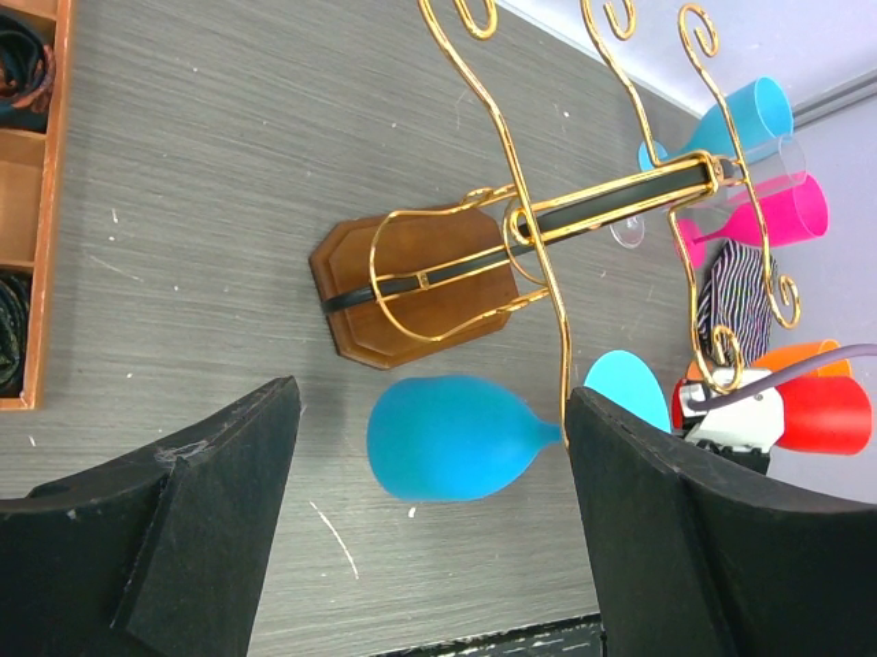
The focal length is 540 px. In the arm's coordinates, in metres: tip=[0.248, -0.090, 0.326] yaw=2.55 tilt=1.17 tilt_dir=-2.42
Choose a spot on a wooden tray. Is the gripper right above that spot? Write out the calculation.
Wooden tray: pixel (32, 156)
Spot straight below the gripper: (221, 426)
Gap right in the image ~ -0.142 m
Gap up in the image ~ 0.171 m
Image right, in the arm's axes = (cos(yaw), sin(yaw)) = (cos(2.55), sin(2.55)) = (-0.830, 0.558)
Image up, in the arm's axes = (-sin(yaw), cos(yaw)) = (-0.558, -0.830)
Move = gap right * image right + gap up * image up = -0.142 * (-0.830, 0.558) + 0.171 * (-0.558, -0.830) = (0.022, -0.221) m
Target = tip + move = (0.248, -0.090) + (0.022, -0.221) = (0.270, -0.311) m
Distance to move = sqrt(0.022**2 + (-0.221)**2) = 0.222 m
Lined up (within 0.02 m)? 0.222 >= 0.02, so no
